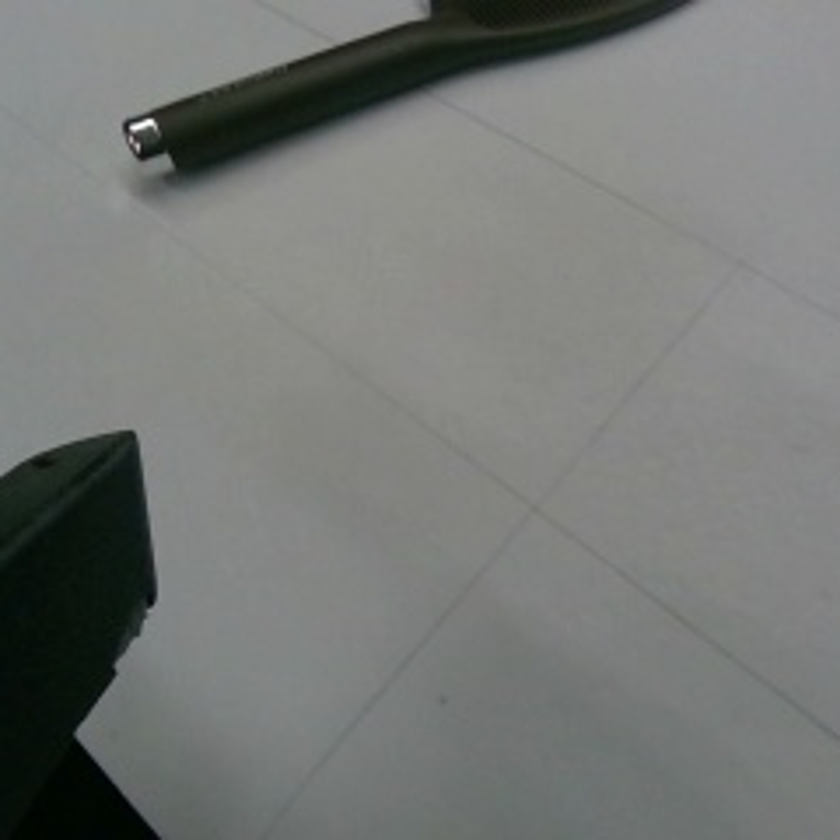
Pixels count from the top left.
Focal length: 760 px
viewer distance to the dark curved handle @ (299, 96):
23.4cm
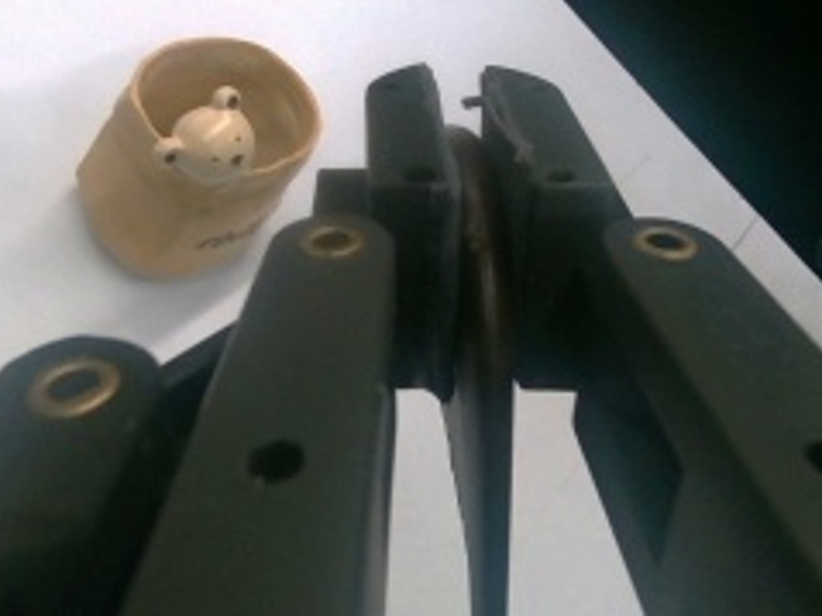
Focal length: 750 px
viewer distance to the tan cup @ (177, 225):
28.6cm
